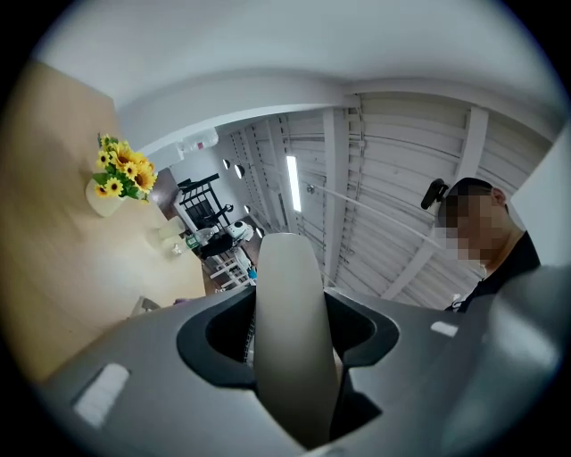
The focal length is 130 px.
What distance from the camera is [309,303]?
0.077 meters

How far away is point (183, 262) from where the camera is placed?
1.813 ft

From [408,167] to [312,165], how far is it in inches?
71.95

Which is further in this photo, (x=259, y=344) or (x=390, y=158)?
(x=390, y=158)

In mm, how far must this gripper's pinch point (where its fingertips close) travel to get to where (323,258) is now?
4408

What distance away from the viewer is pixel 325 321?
0.072 metres

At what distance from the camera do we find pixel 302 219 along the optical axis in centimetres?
418.2

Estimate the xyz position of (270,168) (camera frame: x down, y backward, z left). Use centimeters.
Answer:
(-181.0, -411.2, 51.3)

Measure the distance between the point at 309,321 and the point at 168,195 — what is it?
12.659ft

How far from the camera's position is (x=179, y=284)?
43.2 cm

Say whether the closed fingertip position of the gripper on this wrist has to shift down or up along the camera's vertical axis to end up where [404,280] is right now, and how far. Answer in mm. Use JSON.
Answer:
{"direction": "down", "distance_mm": 871}

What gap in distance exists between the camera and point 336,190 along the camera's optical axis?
6.968ft

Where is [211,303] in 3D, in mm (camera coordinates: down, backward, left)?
(39, -57, 37)

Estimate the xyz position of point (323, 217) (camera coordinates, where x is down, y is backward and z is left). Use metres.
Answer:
(-0.186, -3.262, -0.902)

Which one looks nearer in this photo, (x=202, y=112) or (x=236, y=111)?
(x=202, y=112)

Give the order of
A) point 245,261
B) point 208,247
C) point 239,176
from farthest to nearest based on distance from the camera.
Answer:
point 239,176 → point 245,261 → point 208,247

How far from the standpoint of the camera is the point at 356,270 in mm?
3050

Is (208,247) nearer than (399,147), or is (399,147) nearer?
(399,147)

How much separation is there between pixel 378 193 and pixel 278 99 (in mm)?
1814

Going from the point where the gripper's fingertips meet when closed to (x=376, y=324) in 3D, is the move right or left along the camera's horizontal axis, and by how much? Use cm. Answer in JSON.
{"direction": "right", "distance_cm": 3.0}

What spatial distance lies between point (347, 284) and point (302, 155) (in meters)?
3.754

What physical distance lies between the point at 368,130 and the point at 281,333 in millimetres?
2207

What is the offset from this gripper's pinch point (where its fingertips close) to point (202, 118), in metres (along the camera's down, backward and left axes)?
(-0.757, -0.555, 0.566)

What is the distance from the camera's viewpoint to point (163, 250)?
436 millimetres

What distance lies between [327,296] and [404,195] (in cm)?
212.0

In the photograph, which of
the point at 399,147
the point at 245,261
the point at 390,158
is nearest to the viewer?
the point at 399,147

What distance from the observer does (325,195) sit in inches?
111.34
